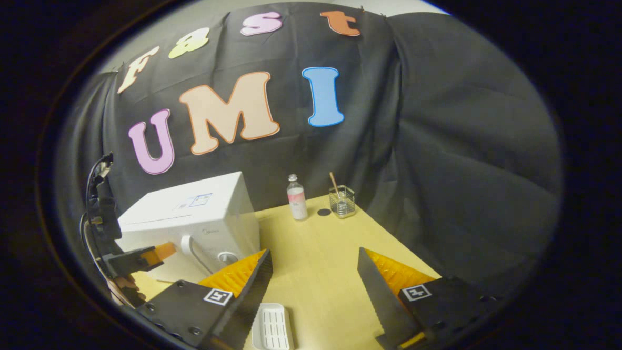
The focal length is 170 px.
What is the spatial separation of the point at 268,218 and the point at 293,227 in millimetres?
140

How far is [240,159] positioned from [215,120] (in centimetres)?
20.9

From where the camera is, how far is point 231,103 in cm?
52.9

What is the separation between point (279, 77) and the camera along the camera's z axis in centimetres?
54.0

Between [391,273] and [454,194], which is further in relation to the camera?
[454,194]

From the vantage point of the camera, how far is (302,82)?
0.573 metres

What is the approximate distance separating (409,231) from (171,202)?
44.51 inches

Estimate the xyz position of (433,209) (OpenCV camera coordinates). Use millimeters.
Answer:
(604, 181, 643)

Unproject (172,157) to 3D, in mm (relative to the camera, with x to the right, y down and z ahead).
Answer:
(-582, -94, 516)

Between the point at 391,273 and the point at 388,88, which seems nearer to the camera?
the point at 391,273

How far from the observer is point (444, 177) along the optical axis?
55.7 cm

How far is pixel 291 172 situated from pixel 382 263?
0.631 meters

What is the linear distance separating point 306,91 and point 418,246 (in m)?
1.081

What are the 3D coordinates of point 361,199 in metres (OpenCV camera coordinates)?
(0.275, 0.146, 0.864)

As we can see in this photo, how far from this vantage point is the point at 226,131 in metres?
0.563

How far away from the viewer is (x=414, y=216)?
0.781 meters

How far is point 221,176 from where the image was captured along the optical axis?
1.665 ft

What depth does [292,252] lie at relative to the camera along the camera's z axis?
463mm

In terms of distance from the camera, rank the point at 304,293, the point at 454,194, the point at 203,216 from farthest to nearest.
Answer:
1. the point at 454,194
2. the point at 304,293
3. the point at 203,216

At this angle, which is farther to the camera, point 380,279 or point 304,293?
point 304,293

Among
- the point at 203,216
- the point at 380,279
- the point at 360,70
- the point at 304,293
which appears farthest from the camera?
the point at 360,70

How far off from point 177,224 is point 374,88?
2.896 feet

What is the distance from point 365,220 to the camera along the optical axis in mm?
575
